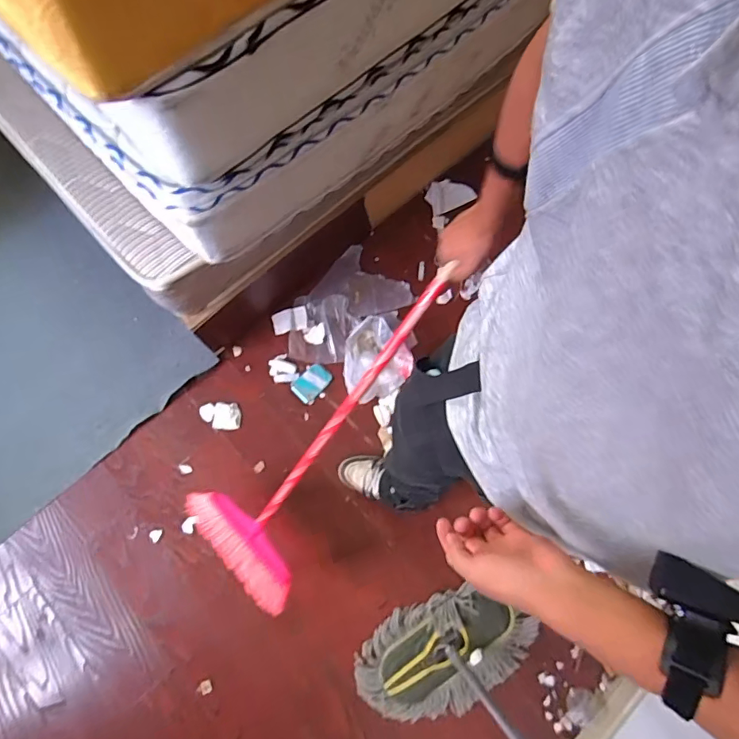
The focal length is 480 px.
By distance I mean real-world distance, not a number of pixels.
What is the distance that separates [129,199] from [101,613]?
1.05 meters

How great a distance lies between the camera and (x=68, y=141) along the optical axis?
3.695 ft

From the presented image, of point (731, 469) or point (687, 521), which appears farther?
point (687, 521)

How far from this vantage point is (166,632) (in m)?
1.23

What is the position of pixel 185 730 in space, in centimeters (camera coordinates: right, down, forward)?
(-44.8, 87.9, 118.6)

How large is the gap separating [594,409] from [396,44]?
88.5 cm

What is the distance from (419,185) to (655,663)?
1468 millimetres

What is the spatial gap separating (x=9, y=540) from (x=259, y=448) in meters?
0.68

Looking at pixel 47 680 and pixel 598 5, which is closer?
pixel 598 5

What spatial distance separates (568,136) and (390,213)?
1378mm

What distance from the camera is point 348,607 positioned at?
1.24 metres

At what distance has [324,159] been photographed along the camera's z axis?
0.99 metres

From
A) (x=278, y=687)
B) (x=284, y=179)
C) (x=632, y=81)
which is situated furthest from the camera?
(x=278, y=687)

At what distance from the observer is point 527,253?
0.35 metres

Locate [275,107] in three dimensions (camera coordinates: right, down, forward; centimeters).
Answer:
(-15.7, -44.1, 79.2)

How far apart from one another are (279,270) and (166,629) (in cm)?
101.3

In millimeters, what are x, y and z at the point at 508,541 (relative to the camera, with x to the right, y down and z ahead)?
(138, 171, 475)

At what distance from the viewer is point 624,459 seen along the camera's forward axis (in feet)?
0.97

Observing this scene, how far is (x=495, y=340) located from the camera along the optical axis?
0.40m

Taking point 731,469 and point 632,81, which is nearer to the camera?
point 632,81

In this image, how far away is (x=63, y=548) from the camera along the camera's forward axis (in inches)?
50.05

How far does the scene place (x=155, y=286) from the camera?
3.377ft

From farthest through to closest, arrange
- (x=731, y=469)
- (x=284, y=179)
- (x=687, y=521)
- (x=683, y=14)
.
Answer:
(x=284, y=179) → (x=687, y=521) → (x=731, y=469) → (x=683, y=14)
